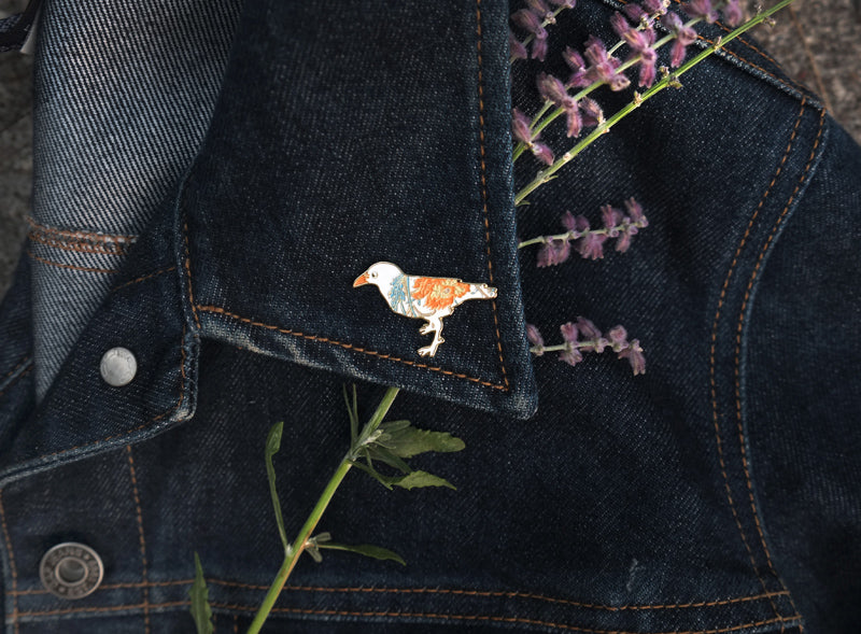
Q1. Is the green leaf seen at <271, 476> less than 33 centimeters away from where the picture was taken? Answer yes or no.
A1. Yes

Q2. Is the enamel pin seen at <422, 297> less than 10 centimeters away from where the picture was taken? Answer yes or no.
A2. No

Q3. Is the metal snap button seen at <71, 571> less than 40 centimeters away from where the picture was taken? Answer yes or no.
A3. Yes

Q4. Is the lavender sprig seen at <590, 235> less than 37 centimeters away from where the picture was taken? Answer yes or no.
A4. Yes

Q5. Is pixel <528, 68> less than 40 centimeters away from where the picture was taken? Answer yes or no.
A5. Yes

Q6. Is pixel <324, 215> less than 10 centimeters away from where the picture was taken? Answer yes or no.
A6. No

